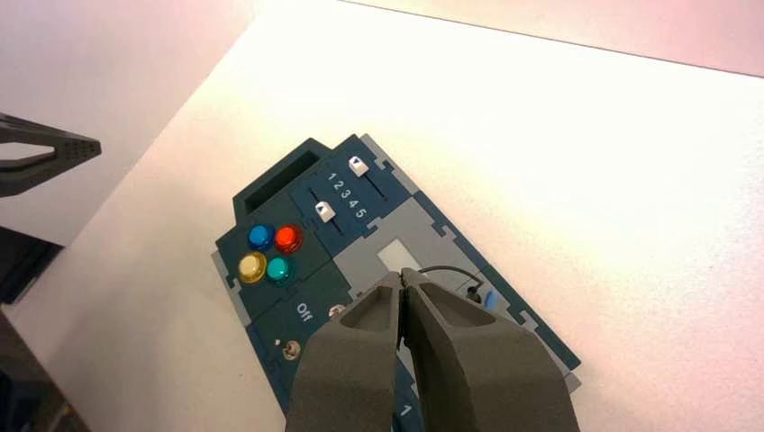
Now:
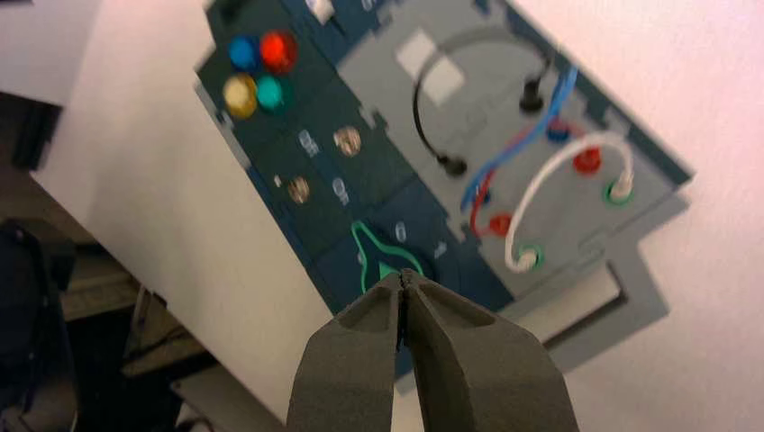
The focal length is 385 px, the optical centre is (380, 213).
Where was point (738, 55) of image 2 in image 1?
[605, 274]
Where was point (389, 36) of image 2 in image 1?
[374, 240]
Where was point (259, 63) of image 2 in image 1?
[271, 244]
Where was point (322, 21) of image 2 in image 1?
[326, 221]
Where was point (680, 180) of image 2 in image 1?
[572, 365]
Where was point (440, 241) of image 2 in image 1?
[407, 405]
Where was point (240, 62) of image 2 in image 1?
[255, 241]
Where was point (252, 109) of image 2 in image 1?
[259, 277]
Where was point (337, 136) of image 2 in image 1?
[328, 308]
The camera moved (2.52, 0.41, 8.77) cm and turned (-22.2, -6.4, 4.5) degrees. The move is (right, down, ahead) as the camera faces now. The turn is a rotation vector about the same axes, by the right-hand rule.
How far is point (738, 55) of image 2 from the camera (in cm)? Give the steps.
In image 1: (605, 274)
Lens distortion: small
With the camera's turn undone = (605, 274) rotated by (22.2, 6.4, -4.5) degrees = (672, 100)
Disparity in x = 672 − 738 = -66 px
Pixels from centre = 672 − 380 = 292 px
Depth = (focal length × move right − pixels from centre × move ahead) ÷ disparity = (385 × 2.52 − 292 × 8.77) ÷ (-66) = (970.2 − 2560.84) ÷ (-66) = -1590.64 ÷ (-66) = 24.1 cm
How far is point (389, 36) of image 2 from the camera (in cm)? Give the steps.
In image 1: (374, 240)
Lens distortion: small
With the camera's turn undone = (374, 240) rotated by (22.2, 6.4, -4.5) degrees = (415, 85)
Disparity in y = 85 − 36 = 49 px
Pixels from centre = 85 − 213 = -128 px
Depth = (focal length × move down − pixels from centre × move ahead) ÷ disparity = (385 × 0.41 − (-128) × 8.77) ÷ 49 = (157.85 − (-1122.56)) ÷ 49 = 1280.41 ÷ 49 = 26.1 cm
